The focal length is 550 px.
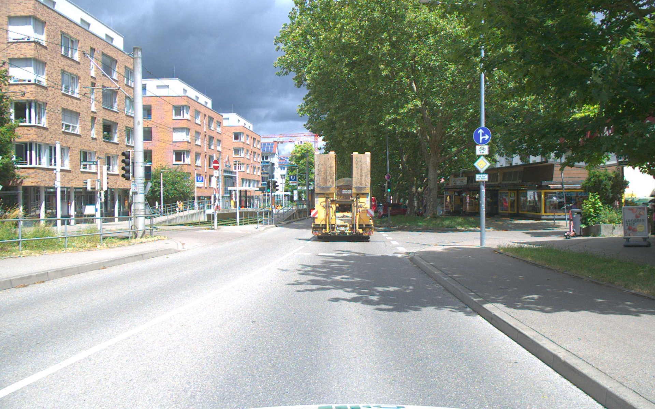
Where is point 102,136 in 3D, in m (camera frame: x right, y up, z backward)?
(-19.94, 5.35, -47.65)

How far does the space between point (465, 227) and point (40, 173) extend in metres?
29.2

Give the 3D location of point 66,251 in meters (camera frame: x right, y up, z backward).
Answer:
(-7.48, -1.36, -15.48)

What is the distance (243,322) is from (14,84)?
1531 inches

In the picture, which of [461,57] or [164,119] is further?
[164,119]

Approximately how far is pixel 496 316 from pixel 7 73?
119 feet

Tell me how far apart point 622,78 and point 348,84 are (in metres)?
26.8

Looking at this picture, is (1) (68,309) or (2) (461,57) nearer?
(1) (68,309)

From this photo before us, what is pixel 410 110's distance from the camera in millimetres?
30090

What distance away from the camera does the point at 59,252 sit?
50.0 feet

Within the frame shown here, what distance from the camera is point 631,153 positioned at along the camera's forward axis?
26.7ft

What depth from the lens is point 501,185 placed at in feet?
146

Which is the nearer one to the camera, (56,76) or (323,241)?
(323,241)

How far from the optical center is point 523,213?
4231 cm

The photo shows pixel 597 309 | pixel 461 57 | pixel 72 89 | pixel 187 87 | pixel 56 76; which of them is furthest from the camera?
pixel 187 87

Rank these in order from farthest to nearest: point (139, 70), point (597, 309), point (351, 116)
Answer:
point (351, 116), point (139, 70), point (597, 309)

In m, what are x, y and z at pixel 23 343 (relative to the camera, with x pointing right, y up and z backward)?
(-3.41, -1.49, -6.05)

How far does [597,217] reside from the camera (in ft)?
72.0

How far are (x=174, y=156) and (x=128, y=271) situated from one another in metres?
61.9

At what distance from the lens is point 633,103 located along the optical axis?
8449mm

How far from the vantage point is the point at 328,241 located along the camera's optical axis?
22779 millimetres

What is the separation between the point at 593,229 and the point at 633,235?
5225mm

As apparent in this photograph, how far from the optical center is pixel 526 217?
4182 cm
